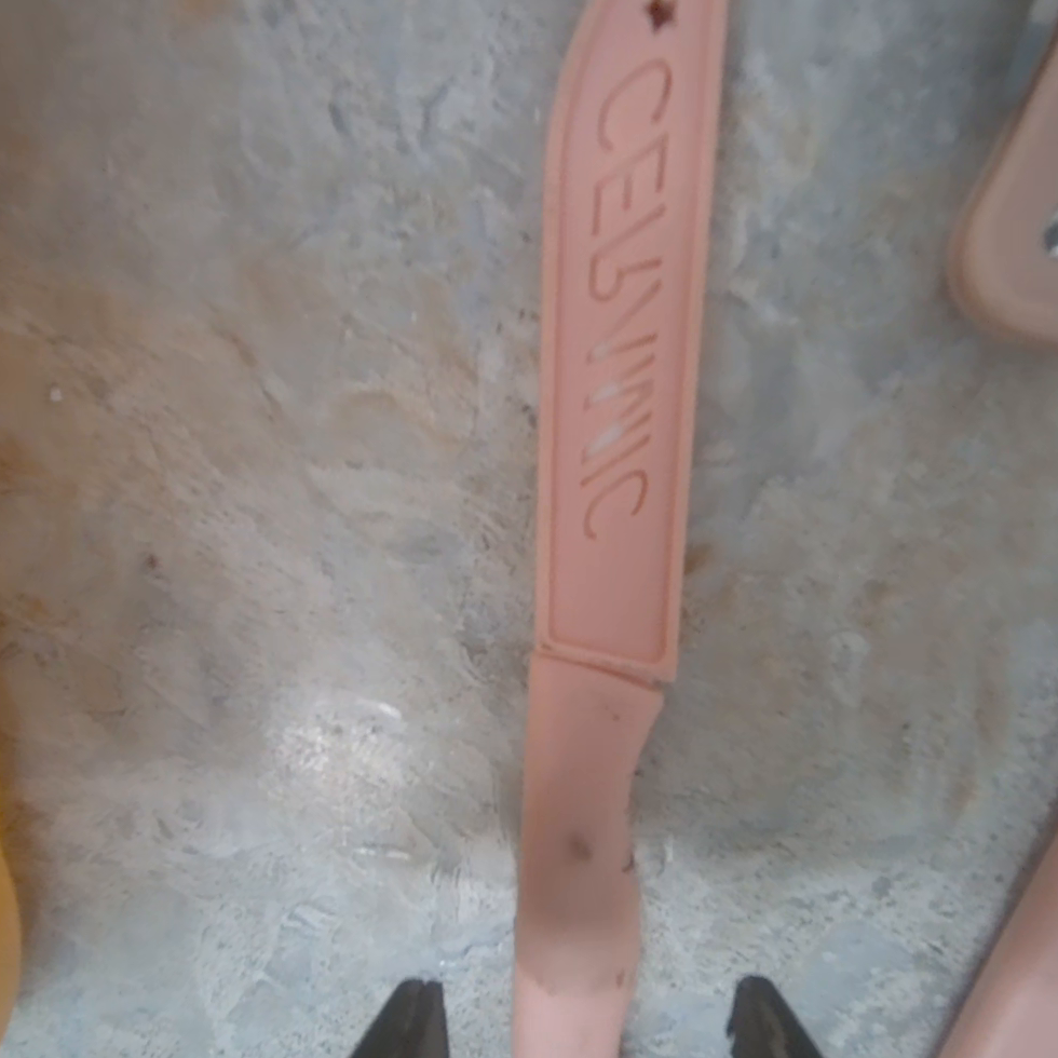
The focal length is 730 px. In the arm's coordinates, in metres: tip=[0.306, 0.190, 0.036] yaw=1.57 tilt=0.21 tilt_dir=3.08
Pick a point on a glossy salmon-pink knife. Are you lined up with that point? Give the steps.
Glossy salmon-pink knife: at (637, 100)
Going straight down, the gripper lands at: (589, 954)
Gap right in the picture ~ 0.005 m
Gap up in the picture ~ 0.102 m
Picture right, in the arm's axes = (cos(yaw), sin(yaw)) = (cos(1.57), sin(1.57)) = (0.001, 1.000)
Picture up, in the arm's axes = (-sin(yaw), cos(yaw)) = (-1.000, 0.001)
Move = gap right * picture right + gap up * picture up = 0.005 * (0.001, 1.000) + 0.102 * (-1.000, 0.001) = (-0.102, 0.005) m
Target = tip + move = (0.306, 0.190) + (-0.102, 0.005) = (0.204, 0.195) m
Length of the move = sqrt((-0.102)**2 + 0.005**2) = 0.102 m
Lined up (within 0.02 m)? 0.102 >= 0.02, so no
